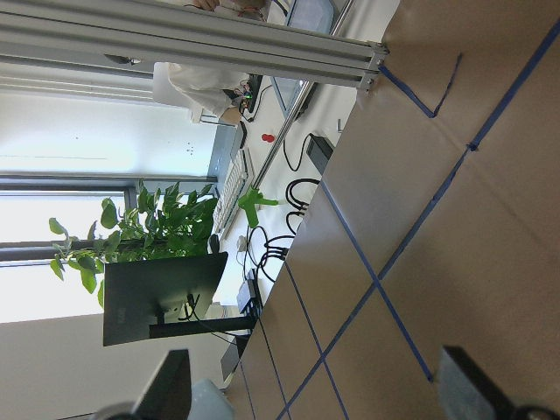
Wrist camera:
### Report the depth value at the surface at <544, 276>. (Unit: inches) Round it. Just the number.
15

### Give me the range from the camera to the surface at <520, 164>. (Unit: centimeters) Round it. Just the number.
41

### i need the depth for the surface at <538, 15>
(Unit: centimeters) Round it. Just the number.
39

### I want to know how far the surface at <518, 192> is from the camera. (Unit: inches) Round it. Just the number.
16

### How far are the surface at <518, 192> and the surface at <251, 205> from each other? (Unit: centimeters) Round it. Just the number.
77

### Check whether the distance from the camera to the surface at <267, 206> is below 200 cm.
Yes

